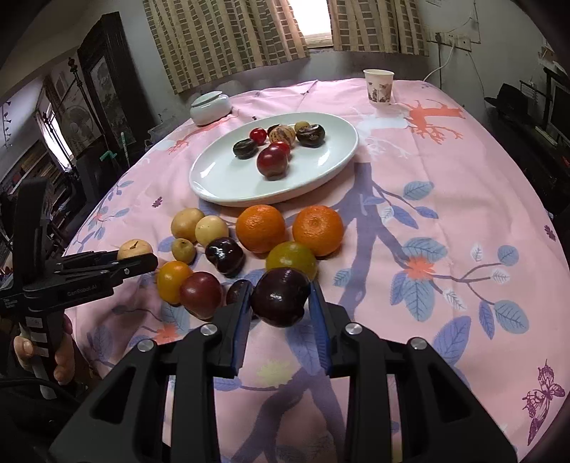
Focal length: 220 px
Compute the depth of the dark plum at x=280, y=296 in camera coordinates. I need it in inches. About 4.2 inches from the camera.
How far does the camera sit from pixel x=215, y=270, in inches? I'd estimate 8.3 inches.
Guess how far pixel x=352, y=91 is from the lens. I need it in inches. Somewhere near 19.7 inches.
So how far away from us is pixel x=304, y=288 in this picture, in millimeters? It's 114 millimeters away.
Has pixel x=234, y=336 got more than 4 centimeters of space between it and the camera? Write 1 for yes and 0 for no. 1
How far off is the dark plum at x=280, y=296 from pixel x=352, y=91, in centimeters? That's roughly 61.5 centimeters.
